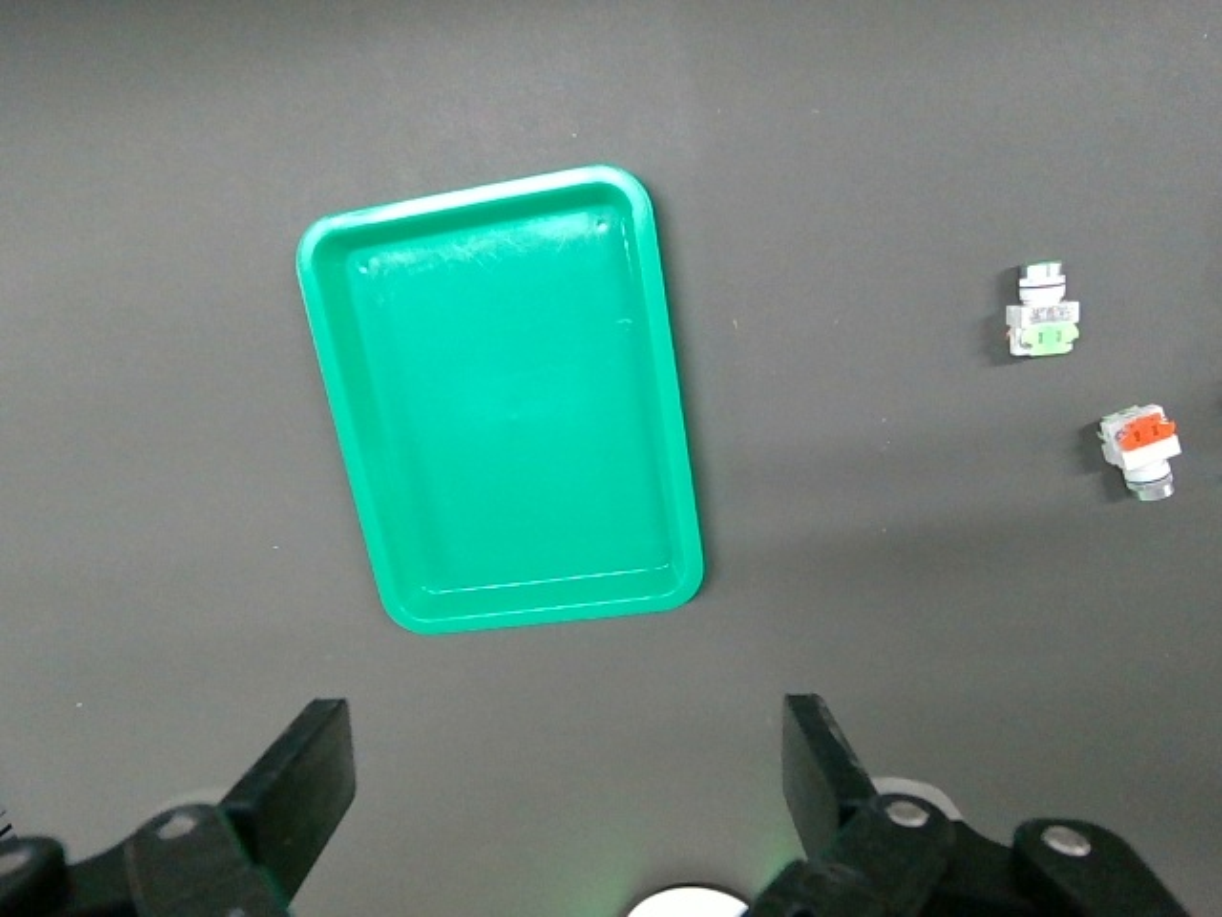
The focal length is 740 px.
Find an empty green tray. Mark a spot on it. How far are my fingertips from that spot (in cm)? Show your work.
Where the fingertips would meet: pixel (570, 746), depth ≈ 16.4 cm
Empty green tray: pixel (501, 400), depth ≈ 58.2 cm
Forward = object depth − fingertip depth = 58.2 − 16.4 = 41.8 cm
Right of the fingertips ≈ -8.0 cm
Down from the fingertips ≈ -11.4 cm
Straight-line distance = √(forward² + right² + down²) = √(41.8² + (-8.0)² + (-11.4)²) = 44.1 cm
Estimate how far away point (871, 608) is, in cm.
59.4
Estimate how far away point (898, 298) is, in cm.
53.1
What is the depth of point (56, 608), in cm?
68.1
